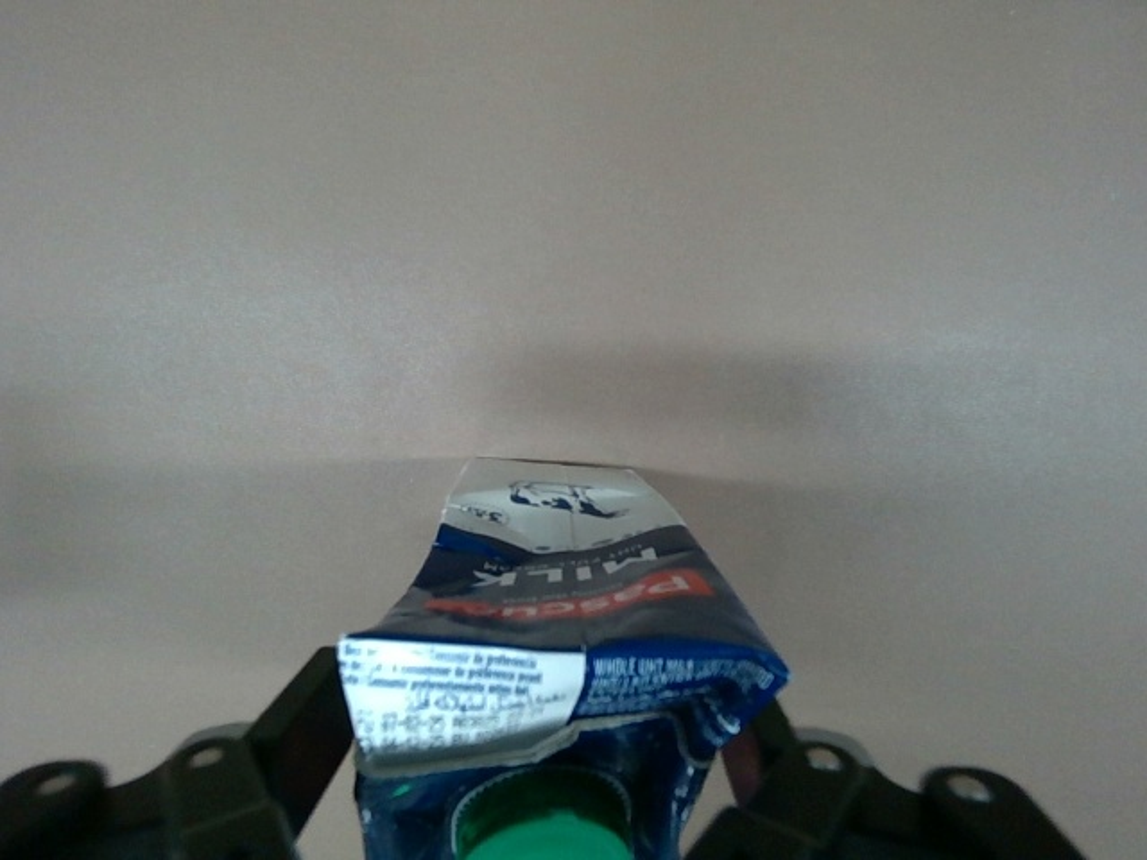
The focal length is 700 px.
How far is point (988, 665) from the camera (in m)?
0.321
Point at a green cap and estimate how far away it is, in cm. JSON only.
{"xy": [540, 814], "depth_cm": 11.0}
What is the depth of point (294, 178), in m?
0.283
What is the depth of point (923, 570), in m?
0.314
